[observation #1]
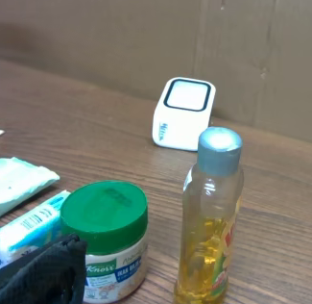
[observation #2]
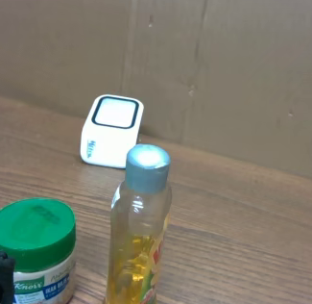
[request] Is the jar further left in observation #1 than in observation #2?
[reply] no
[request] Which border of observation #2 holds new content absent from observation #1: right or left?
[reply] right
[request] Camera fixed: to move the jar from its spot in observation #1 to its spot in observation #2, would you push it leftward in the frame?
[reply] yes
